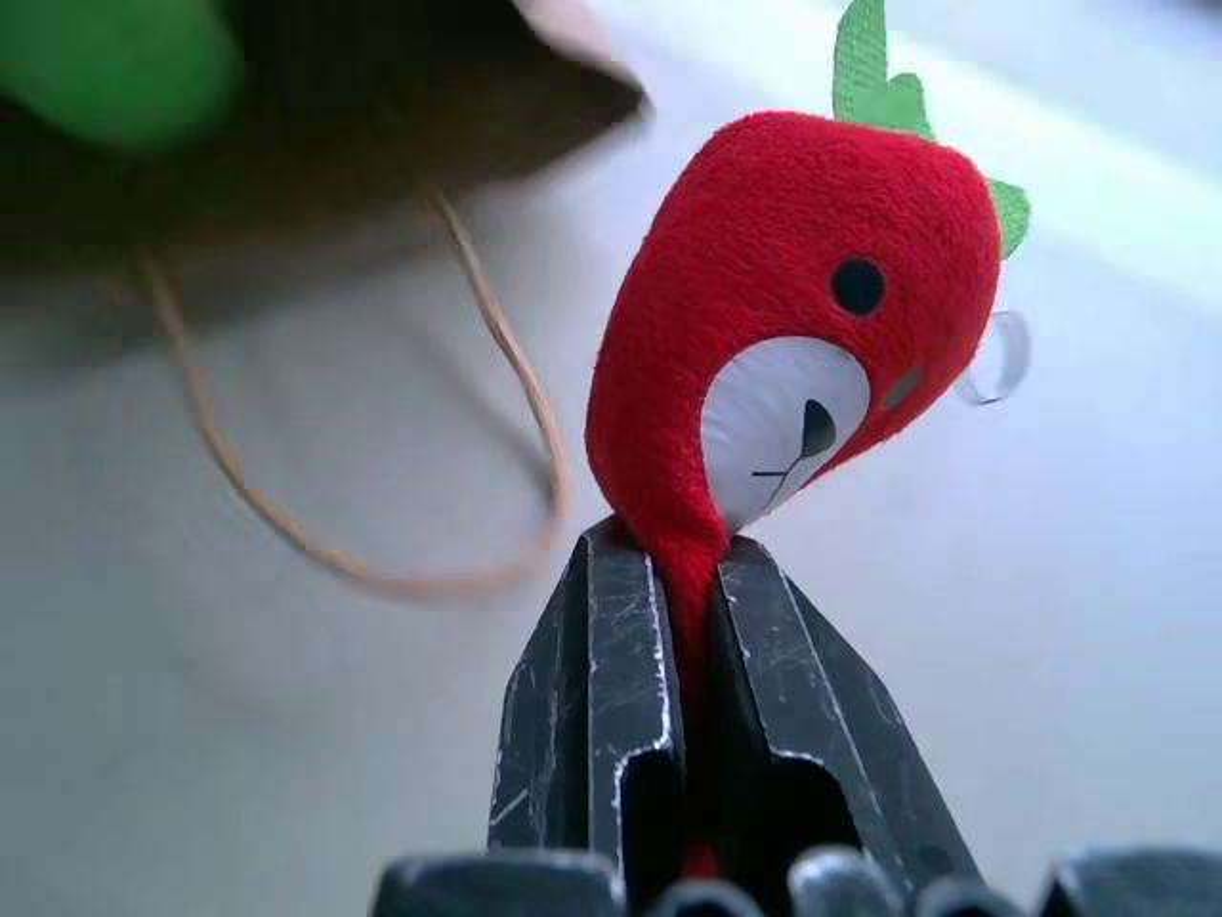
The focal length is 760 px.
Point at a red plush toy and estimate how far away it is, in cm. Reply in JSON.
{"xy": [808, 291], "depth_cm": 7.9}
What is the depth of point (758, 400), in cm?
8.1
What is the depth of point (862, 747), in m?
0.06
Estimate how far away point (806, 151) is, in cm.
8.1
